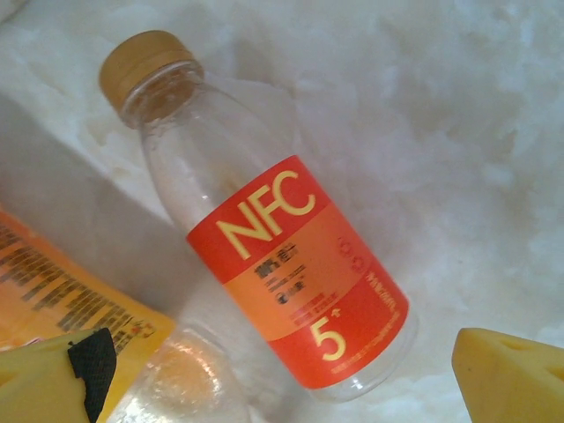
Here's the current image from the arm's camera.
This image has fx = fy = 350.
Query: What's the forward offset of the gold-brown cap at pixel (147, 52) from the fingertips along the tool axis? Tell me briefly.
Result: 3.0 inches ahead.
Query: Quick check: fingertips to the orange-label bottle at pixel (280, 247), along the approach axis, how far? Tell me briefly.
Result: About 1.3 inches, forward only.
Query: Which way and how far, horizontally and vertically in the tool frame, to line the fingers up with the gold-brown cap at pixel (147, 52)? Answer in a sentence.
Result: Move 2.0 inches to the left and 2.8 inches up.
